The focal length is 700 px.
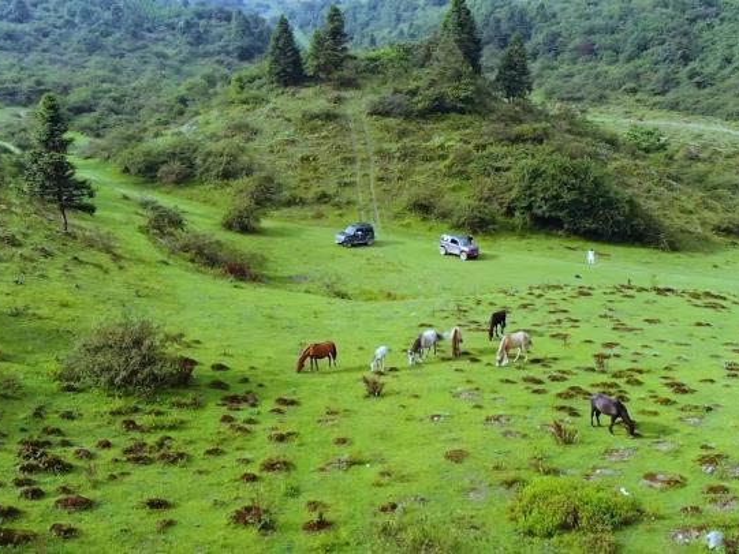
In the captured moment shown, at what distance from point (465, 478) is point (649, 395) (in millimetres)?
9542

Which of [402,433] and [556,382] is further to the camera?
[556,382]

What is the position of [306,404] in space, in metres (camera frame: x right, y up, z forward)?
(-2.22, -4.51, 24.73)

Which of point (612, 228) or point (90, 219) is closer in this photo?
point (90, 219)

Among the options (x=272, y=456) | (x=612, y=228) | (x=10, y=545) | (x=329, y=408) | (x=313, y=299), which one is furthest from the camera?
(x=612, y=228)

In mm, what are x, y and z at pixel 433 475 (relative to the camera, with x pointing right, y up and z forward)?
(1711, -5293, 18631)

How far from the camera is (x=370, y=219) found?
254 feet

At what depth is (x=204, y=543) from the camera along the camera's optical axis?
1564 cm

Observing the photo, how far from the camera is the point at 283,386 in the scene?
2652 centimetres

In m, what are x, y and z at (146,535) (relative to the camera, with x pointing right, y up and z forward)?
(-5.06, -5.89, 15.95)

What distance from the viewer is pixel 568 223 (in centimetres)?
7338

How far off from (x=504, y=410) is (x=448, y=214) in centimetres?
5447

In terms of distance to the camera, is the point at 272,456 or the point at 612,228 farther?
the point at 612,228

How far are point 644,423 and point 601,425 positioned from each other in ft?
4.24

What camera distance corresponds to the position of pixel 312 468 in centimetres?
1965

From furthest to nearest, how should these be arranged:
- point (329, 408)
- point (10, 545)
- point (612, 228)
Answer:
point (612, 228) > point (329, 408) > point (10, 545)

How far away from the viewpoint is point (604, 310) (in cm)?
3936

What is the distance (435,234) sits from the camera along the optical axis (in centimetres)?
7440

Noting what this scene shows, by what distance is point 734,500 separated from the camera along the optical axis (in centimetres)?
1629

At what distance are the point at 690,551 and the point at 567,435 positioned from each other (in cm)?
605

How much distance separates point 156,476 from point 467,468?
27.6 feet

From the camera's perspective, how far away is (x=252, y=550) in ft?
50.6

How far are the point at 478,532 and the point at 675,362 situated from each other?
54.9 feet
